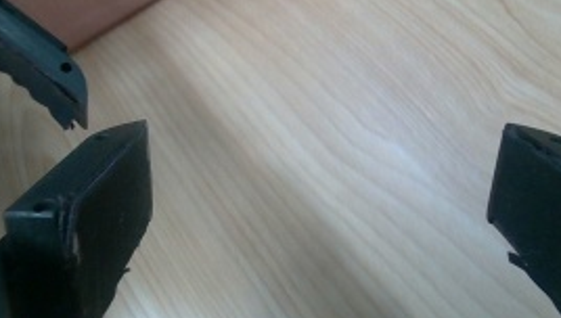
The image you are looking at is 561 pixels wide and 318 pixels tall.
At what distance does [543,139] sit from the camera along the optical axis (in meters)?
0.085

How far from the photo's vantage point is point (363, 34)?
222 millimetres

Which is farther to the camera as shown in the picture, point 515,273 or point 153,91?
point 153,91

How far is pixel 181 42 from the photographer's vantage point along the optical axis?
0.244 metres

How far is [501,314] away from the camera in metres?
0.151

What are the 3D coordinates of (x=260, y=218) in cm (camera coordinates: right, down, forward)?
(-0.8, 2.4, 18.4)

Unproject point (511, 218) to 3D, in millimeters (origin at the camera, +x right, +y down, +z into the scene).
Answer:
(46, 12, 92)

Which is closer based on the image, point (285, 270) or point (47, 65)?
point (47, 65)

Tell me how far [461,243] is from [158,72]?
0.166 m

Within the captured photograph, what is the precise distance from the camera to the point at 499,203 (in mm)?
95

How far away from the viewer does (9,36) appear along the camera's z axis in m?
0.121

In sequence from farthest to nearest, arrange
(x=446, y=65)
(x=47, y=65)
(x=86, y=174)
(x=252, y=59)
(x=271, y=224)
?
(x=252, y=59) > (x=446, y=65) > (x=271, y=224) > (x=47, y=65) > (x=86, y=174)

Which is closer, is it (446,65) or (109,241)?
(109,241)

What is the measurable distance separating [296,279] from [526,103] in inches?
4.65

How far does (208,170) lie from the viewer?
201mm

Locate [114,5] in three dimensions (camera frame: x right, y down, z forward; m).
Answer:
(-0.093, -0.086, 0.247)

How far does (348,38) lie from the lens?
22.3cm

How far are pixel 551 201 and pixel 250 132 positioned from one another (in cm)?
14.1

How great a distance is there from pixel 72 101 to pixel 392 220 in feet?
0.388

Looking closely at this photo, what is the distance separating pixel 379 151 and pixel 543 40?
0.092 m

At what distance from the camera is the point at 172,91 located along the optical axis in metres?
0.228

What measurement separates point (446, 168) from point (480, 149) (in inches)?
0.62

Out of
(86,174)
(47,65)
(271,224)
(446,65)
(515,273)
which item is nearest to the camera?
(86,174)
